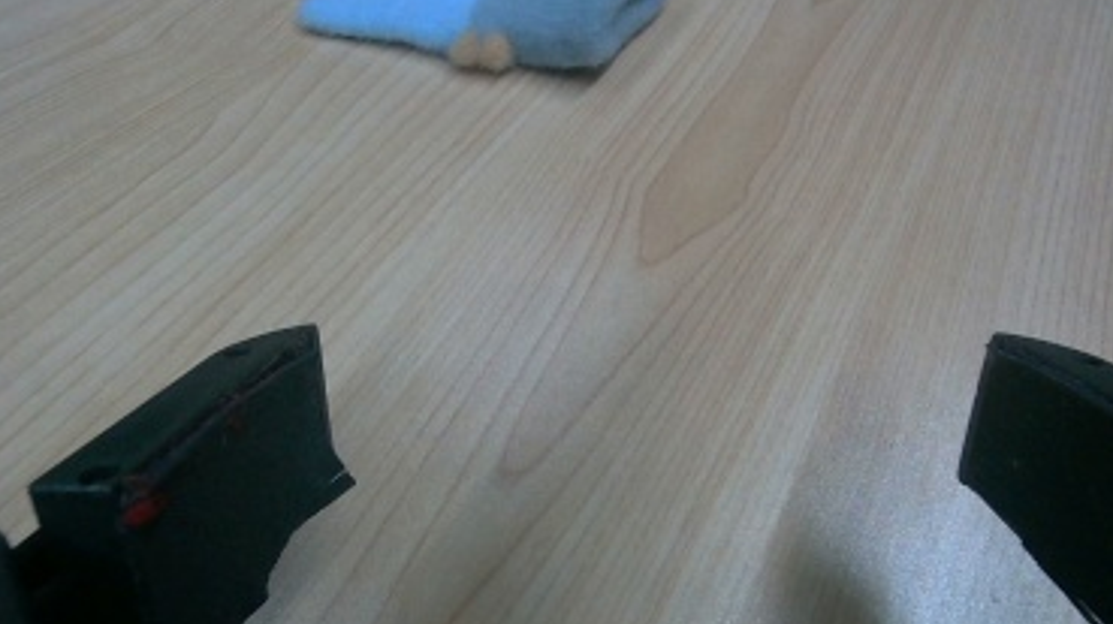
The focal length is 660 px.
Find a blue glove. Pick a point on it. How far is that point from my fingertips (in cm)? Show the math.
Where the fingertips would meet: at (640, 375), depth ≈ 11.4 cm
Blue glove: at (505, 7), depth ≈ 19.0 cm
Forward = object depth − fingertip depth = 19.0 − 11.4 = 7.6 cm
Right of the fingertips ≈ -3.3 cm
Down from the fingertips ≈ -10.2 cm
Total distance = √(forward² + right² + down²) = √(7.6² + (-3.3)² + (-10.2)²) = 13.1 cm
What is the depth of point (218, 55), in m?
0.20
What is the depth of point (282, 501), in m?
0.08
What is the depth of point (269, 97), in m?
0.19
